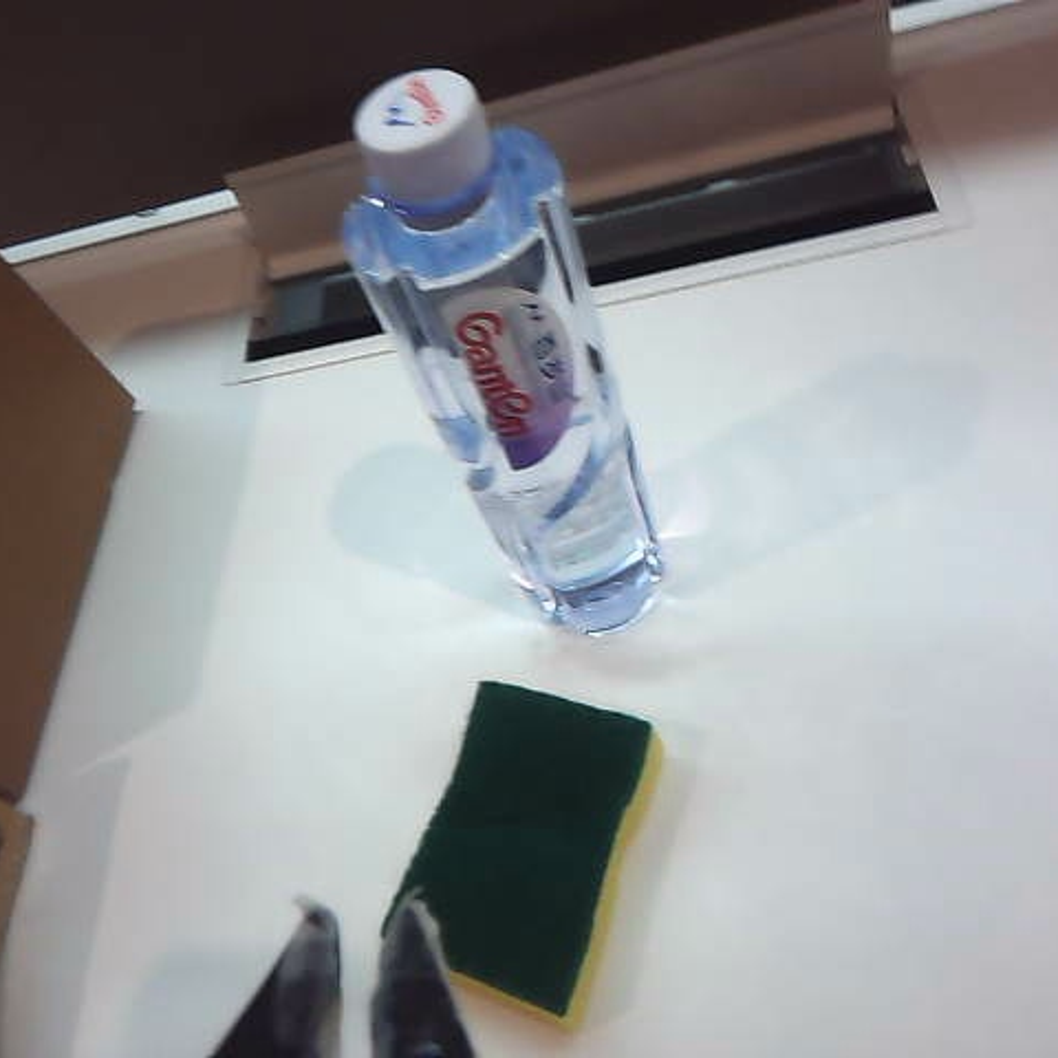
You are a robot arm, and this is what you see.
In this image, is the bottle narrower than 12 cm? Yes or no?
Yes.
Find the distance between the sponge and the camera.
Roughly 35.2 cm.
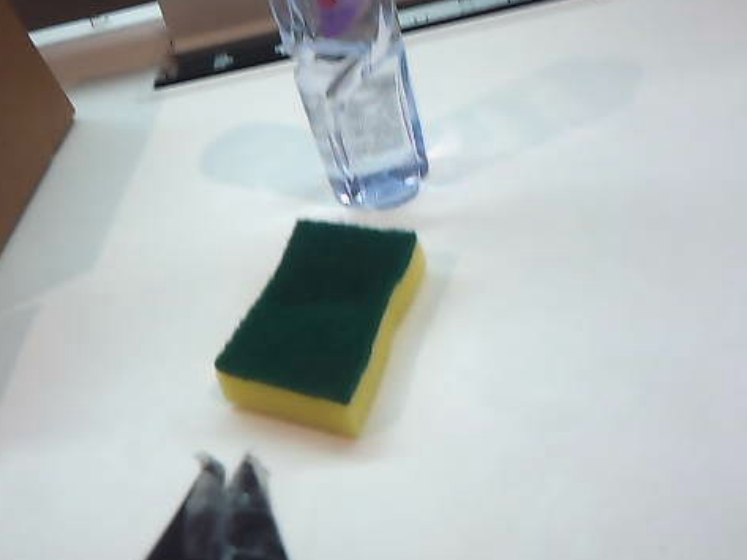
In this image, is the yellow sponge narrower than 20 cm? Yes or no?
Yes.
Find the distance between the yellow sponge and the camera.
Roughly 33.9 cm.
